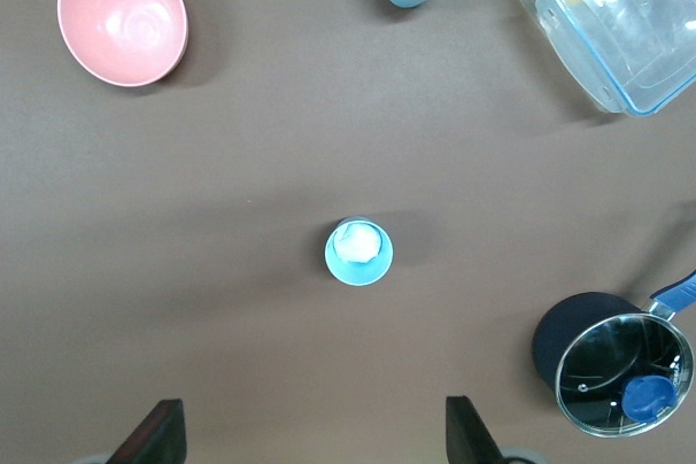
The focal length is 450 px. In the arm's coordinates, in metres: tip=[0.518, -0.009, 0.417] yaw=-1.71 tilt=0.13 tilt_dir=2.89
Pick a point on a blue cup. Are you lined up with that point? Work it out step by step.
Blue cup: pixel (360, 252)
Where the gripper would land: (338, 209)
Offset right in the picture ~ 0.026 m
Offset up in the picture ~ -0.050 m
Picture right, in the arm's axes = (cos(yaw), sin(yaw)) = (cos(-1.71), sin(-1.71)) = (-0.139, -0.990)
Picture up, in the arm's axes = (-sin(yaw), cos(yaw)) = (0.990, -0.139)
Move = offset right * picture right + offset up * picture up = 0.026 * (-0.139, -0.990) + (-0.050) * (0.990, -0.139) = (-0.053, -0.019) m
Target = tip + move = (0.518, -0.009) + (-0.053, -0.019) = (0.465, -0.028) m
Distance to move = sqrt((-0.053)**2 + (-0.019)**2) = 0.056 m
Lined up (within 0.02 m)? 0.056 >= 0.02, so no
